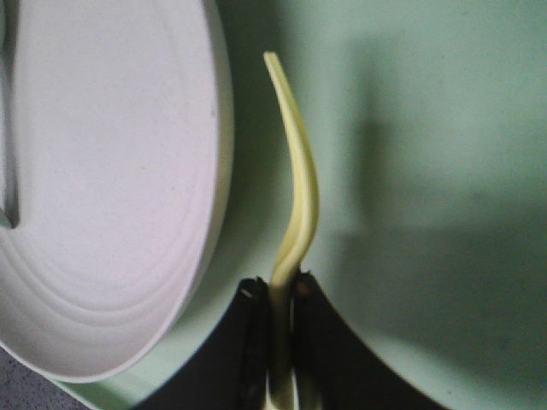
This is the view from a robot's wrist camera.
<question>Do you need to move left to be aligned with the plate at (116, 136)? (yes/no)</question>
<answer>yes</answer>
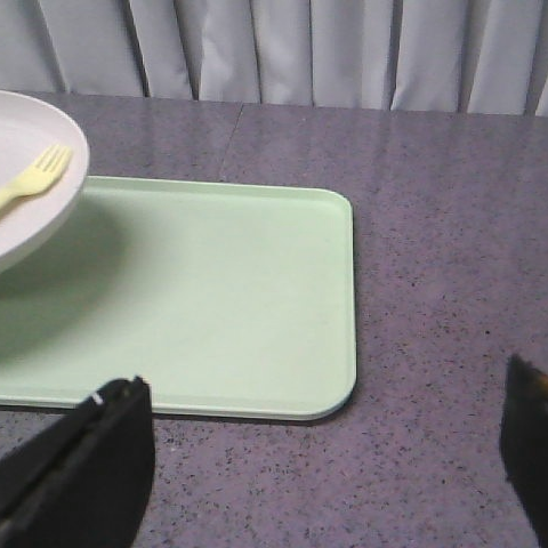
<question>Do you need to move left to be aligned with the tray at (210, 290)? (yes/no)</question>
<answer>yes</answer>
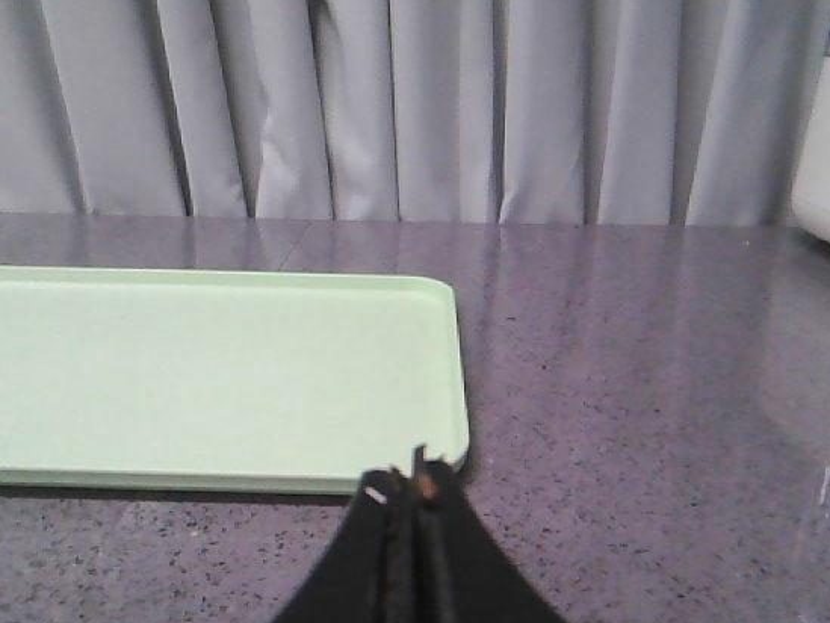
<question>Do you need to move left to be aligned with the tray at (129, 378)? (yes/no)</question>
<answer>yes</answer>
